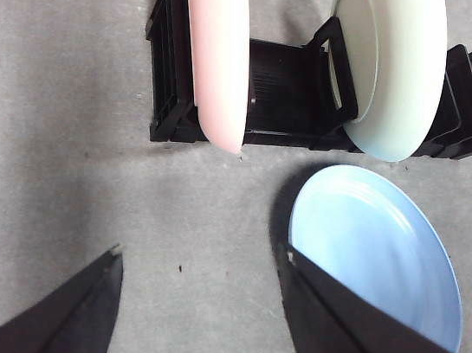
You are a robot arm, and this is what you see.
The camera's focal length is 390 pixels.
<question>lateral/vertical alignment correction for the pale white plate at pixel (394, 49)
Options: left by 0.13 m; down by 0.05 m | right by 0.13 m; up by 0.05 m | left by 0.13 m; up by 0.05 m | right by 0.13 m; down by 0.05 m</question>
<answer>right by 0.13 m; up by 0.05 m</answer>
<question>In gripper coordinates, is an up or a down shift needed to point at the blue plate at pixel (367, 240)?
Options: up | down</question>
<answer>down</answer>
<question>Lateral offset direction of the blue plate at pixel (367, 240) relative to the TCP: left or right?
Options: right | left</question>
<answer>right</answer>
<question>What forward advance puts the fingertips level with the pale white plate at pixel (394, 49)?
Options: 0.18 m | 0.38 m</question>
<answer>0.18 m</answer>
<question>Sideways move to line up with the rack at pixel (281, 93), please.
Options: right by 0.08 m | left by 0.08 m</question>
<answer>right by 0.08 m</answer>
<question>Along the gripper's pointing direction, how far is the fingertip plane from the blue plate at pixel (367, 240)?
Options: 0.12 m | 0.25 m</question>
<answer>0.25 m</answer>
